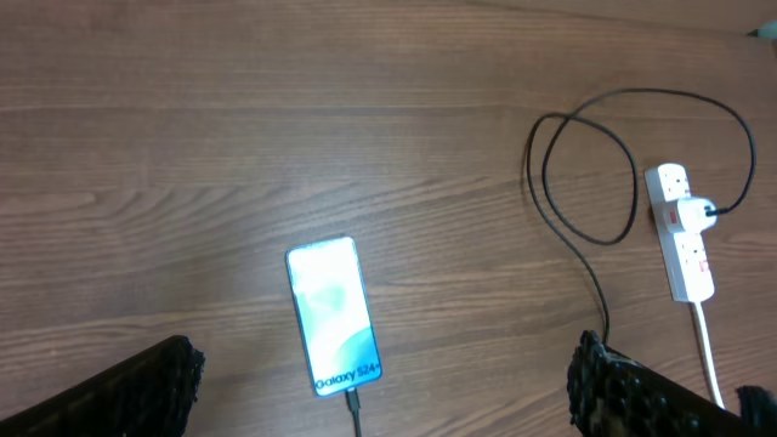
Does nudging the phone toward the right edge of the picture mean closing in on the socket sideways?
Options: yes | no
yes
Explaining to a person looking back at the camera: is the socket on their left or right relative to the phone?
Options: left | right
left
